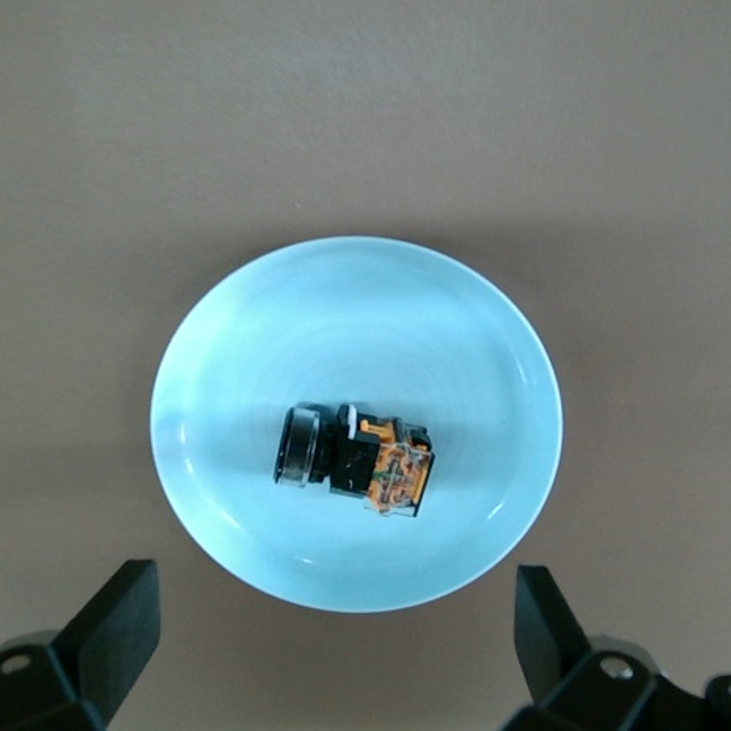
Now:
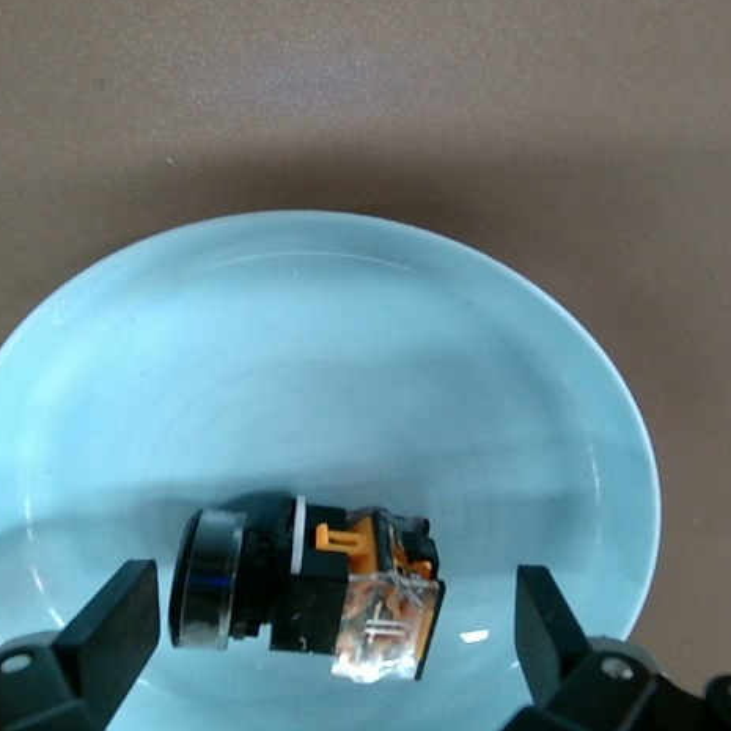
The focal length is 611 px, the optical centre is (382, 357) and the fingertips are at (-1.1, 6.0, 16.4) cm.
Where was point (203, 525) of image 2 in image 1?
[296, 416]
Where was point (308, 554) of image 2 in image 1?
[358, 432]
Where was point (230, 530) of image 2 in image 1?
[311, 420]
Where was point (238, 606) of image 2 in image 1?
[315, 459]
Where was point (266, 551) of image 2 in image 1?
[332, 430]
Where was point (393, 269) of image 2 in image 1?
[416, 273]
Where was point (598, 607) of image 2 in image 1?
[524, 489]
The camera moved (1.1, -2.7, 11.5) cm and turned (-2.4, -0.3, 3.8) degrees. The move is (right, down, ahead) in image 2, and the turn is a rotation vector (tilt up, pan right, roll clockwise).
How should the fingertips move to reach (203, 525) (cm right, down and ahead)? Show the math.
In image 1: (296, 416)
Lens distortion: small
Without the rotation = (296, 416) rotated by (2.4, 0.3, -3.8) degrees = (303, 396)
Shift in y = 396 - 525 = -129 px
Pixels from centre = 396 - 357 = 39 px
Depth = (focal length × move down - pixels from centre × move ahead) / shift = (611 × (-2.7) - 39 × 11.5) / (-129) = (-1649.7 - 448.5) / (-129) = -2098.2 / (-129) = 16.3 cm
Right of the camera = (x - centre x) × depth / focal length = (203 - 382) × 16.3 / 611 = -4.8 cm
Down from the camera = (y - centre y) × depth / focal length = (525 - 357) × 16.3 / 611 = 4.5 cm
Offset = (right, down, depth) - fingertips = (-4.8, 4.5, 16.3) - (-1.1, 6.0, 16.4) = (-3.7, -1.5, -0.1) cm
Is that point where the fingertips would close? maybe
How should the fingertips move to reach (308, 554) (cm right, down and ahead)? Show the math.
In image 1: (358, 432)
Lens distortion: small
Without the rotation = (358, 432) rotated by (2.4, 0.3, -3.8) degrees = (365, 407)
Shift in y = 407 - 554 = -147 px
Pixels from centre = 407 - 357 = 50 px
Depth = (focal length × move down - pixels from centre × move ahead) / shift = (611 × (-2.7) - 50 × 11.5) / (-147) = (-1649.7 - 575) / (-147) = -2224.7 / (-147) = 15.1 cm
Right of the camera = (x - centre x) × depth / focal length = (308 - 382) × 15.1 / 611 = -1.8 cm
Down from the camera = (y - centre y) × depth / focal length = (554 - 357) × 15.1 / 611 = 4.9 cm
Offset = (right, down, depth) - fingertips = (-1.8, 4.9, 15.1) - (-1.1, 6.0, 16.4) = (-0.7, -1.1, -1.3) cm
Is that point where the fingertips would close? maybe
